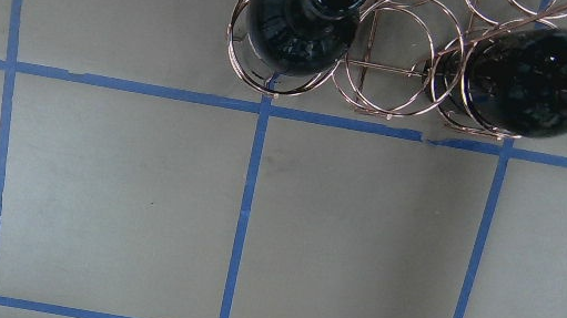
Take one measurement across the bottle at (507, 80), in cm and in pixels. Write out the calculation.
Real span ≈ 6.3 cm
Opposite edges: (507, 34), (507, 130)
Apparent span = 130 - 34 = 96 px
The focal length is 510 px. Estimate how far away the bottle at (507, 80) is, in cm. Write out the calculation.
Depth = focal length × real span / apparent span = 510 × 6.3 / 96 = 33.5 cm
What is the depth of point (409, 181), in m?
0.50
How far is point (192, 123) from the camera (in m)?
0.49
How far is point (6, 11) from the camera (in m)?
0.47
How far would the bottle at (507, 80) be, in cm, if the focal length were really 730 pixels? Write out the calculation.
Depth = focal length × real span / apparent span = 730 × 6.3 / 96 = 47.9 cm
